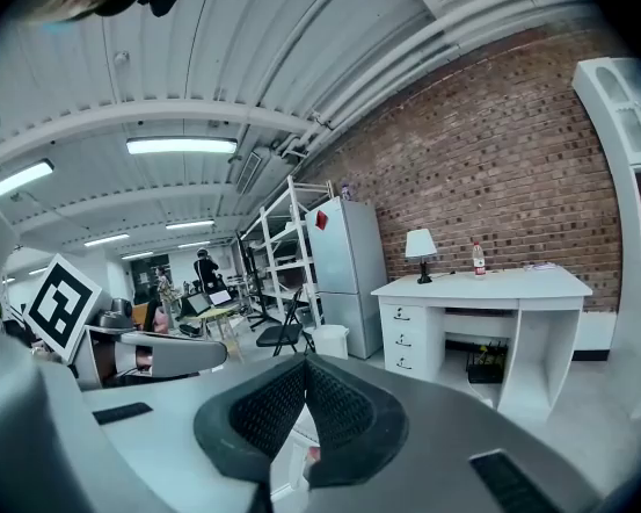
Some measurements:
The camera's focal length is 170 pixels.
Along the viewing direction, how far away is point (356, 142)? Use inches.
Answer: 73.5 in
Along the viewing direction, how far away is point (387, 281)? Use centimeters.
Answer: 182.0 cm
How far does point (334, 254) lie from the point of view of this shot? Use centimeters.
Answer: 156.9 cm
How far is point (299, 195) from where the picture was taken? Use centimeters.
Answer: 207.3 cm
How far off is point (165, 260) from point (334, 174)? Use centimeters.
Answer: 509.1 cm
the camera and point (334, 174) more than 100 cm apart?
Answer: yes
